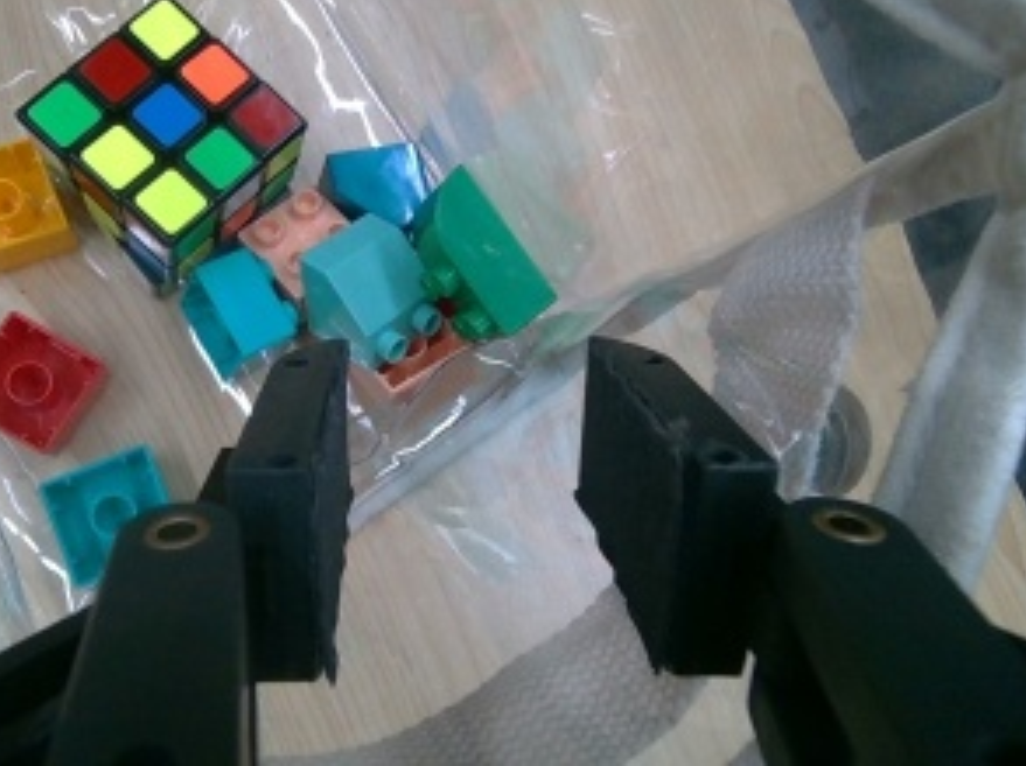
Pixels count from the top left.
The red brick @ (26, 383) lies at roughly twenty-three centimetres from the camera.
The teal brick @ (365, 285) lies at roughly twenty-three centimetres from the camera.
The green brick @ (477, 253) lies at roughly twenty-two centimetres from the camera.
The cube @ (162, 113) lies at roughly twenty-one centimetres from the camera.
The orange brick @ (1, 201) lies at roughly twenty-three centimetres from the camera.
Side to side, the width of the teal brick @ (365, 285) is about four centimetres.
